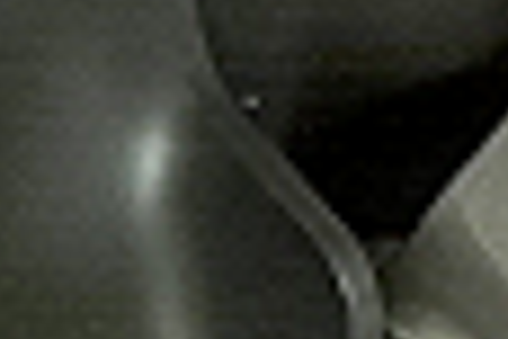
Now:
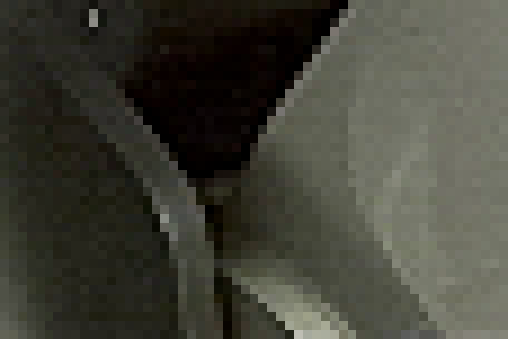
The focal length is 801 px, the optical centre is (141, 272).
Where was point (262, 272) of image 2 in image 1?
[426, 328]
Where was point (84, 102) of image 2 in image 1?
[269, 183]
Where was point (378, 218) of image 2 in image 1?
out of view
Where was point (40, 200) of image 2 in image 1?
[224, 266]
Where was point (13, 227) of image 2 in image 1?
[198, 288]
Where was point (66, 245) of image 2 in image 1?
[247, 304]
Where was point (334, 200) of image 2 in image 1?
[497, 269]
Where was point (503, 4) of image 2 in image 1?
out of view
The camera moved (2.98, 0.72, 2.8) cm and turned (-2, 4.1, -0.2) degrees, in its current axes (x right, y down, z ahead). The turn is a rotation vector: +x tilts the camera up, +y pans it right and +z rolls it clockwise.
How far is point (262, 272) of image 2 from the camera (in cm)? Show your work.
Same point in image 1: (426, 328)
Lens distortion: small
Corrected for the turn = (426, 328) rotated by (2, -4.1, 0.2) degrees = (362, 300)
Disparity in x = 362 - 262 = 100 px
Pixels from centre = 362 - 141 = 221 px
Depth = (focal length * move right - pixels from centre * move ahead) / disparity = (801 * 2.98 - 221 * 2.8) / 100 = (2386.98 - 618.8) / 100 = 1768.18 / 100 = 17.7 cm
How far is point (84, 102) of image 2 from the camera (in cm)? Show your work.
Same point in image 1: (269, 183)
Lens distortion: small
Corrected for the turn = (269, 183) rotated by (2, -4.1, 0.2) degrees = (212, 156)
Disparity in x = 212 - 84 = 128 px
Pixels from centre = 212 - 141 = 71 px
Depth = (focal length * move right - pixels from centre * move ahead) / disparity = (801 * 2.98 - 71 * 2.8) / 128 = (2386.98 - 198.8) / 128 = 2188.18 / 128 = 17.1 cm
